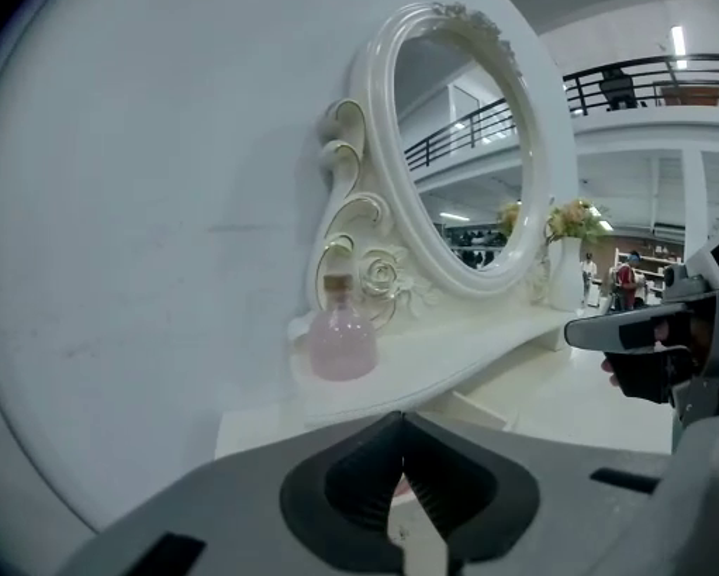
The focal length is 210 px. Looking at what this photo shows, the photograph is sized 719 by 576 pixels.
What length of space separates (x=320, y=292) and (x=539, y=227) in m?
0.555

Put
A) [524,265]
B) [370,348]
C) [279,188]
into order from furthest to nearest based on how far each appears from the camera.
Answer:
[524,265]
[279,188]
[370,348]

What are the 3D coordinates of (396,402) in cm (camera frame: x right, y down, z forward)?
(3.0, 10.0, 16.8)

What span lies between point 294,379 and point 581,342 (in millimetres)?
274

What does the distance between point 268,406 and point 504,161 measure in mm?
4367

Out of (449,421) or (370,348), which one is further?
(370,348)

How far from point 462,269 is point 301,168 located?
28.5 cm

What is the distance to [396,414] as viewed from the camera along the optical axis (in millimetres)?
94

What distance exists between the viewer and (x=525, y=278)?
437 mm

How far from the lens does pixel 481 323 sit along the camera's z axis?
0.367m

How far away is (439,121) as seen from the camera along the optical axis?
3.709 meters

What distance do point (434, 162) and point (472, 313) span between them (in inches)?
193.00

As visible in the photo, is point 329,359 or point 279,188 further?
point 279,188

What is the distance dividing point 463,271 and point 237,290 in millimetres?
338

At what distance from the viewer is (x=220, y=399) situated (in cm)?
25.7

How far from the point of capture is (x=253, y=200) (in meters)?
0.250

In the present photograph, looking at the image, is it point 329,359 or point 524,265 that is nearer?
point 329,359

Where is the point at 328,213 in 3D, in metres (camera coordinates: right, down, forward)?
(-0.039, -0.091, 0.257)

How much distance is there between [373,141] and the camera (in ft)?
0.804

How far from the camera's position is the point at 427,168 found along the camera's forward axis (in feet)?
14.309

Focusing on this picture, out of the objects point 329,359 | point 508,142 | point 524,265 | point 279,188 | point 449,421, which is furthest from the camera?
point 508,142

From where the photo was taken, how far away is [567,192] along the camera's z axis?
0.566 m

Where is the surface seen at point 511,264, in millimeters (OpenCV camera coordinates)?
(335, -61, 400)
